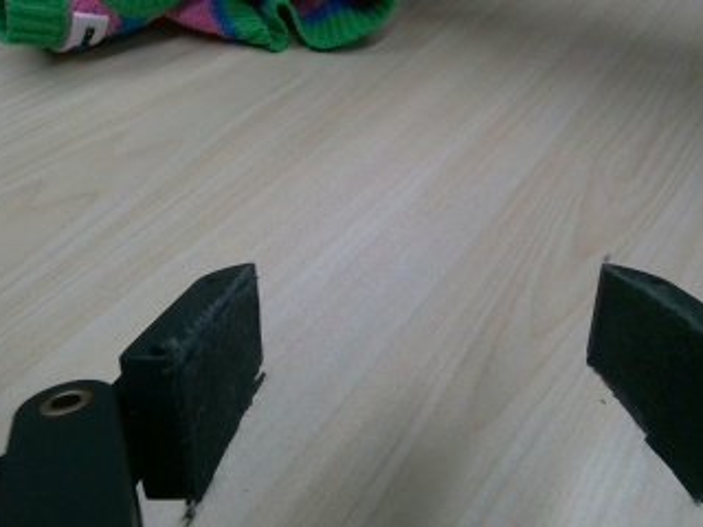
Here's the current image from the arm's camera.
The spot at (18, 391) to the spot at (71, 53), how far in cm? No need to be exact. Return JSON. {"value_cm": 18}
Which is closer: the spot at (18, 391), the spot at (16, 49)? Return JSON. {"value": "spot at (18, 391)"}
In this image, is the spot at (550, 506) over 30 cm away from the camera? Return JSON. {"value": false}
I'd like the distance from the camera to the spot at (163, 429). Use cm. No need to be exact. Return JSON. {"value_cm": 7}
